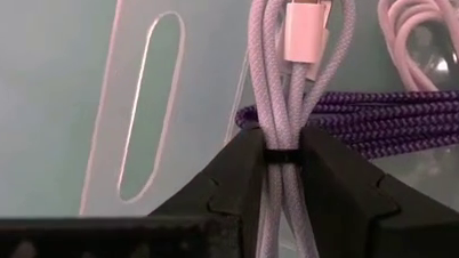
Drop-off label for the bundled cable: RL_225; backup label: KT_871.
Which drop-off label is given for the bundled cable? The drop-off label for the bundled cable is RL_225.
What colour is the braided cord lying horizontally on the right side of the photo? Dark purple
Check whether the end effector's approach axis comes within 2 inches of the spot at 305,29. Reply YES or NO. YES
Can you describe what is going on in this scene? A dark gripper at the bottom of the view is closed around or close against a bundled, braided cable with a pale pinkish-lilac look. Other bundled cords lie behind it on the right, and a clear plastic-looking piece with a long rounded slot is on the left. Everything is set over a pale grey-green surface.
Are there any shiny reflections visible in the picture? Yes, bright reflections show on the clear plastic-looking material.
